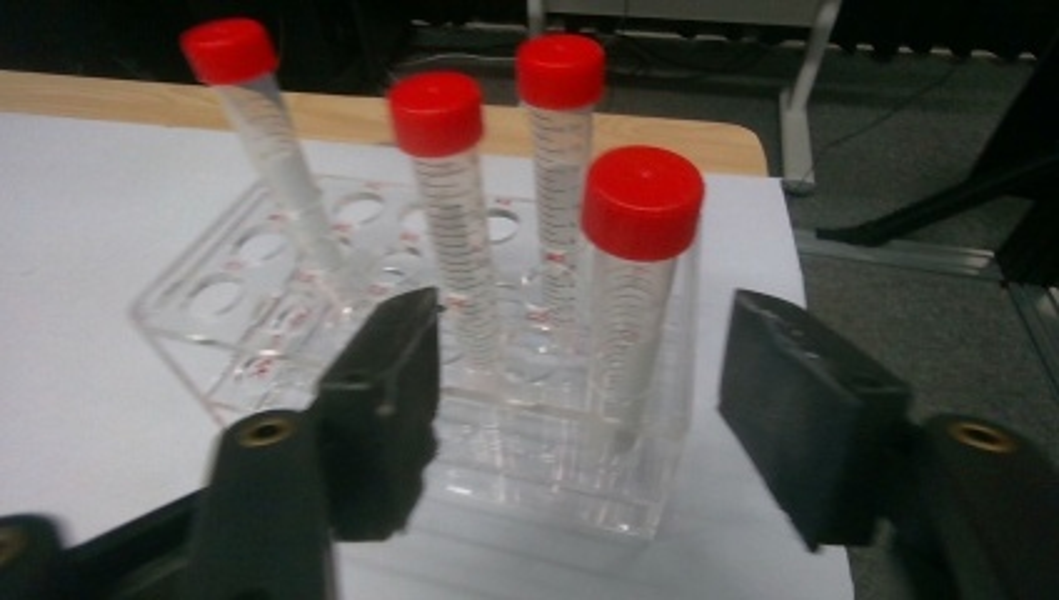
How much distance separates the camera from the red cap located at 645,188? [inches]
3.6 inches
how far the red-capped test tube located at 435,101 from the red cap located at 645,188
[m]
0.052 metres
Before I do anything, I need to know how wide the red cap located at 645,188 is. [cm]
1.9 centimetres
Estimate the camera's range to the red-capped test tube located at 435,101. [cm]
11.5 centimetres
